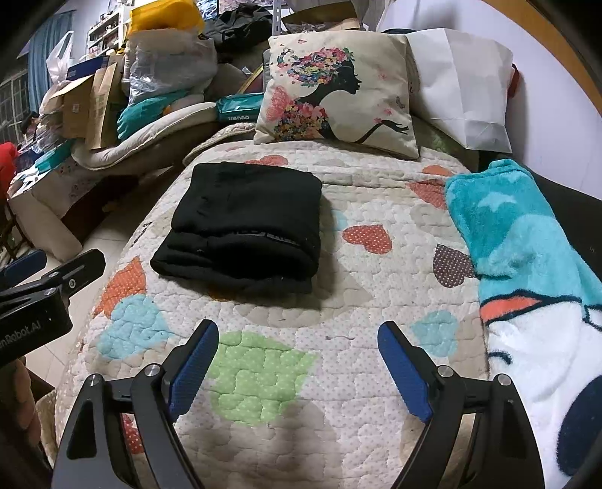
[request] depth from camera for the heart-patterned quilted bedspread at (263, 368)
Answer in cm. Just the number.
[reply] 17.1
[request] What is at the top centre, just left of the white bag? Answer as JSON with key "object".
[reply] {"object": "cushion with a floral woman silhouette"}
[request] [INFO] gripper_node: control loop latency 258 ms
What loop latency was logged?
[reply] 258 ms
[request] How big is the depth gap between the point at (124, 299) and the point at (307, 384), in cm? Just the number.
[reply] 4.9
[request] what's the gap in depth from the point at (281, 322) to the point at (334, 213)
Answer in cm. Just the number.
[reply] 11.4
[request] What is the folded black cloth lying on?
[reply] A quilted bedspread
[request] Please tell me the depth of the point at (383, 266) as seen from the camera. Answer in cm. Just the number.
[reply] 25.1
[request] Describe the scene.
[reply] A folded black cloth lies on a bed covered with a pale quilt patterned with colourful hearts, with gripper fingers in the foreground. A cushion printed with a woman's silhouette and flowers sits at the back, and a turquoise and white plush cloth lies on the right. Boxes, bags and other clutter are piled up in the background on the left.
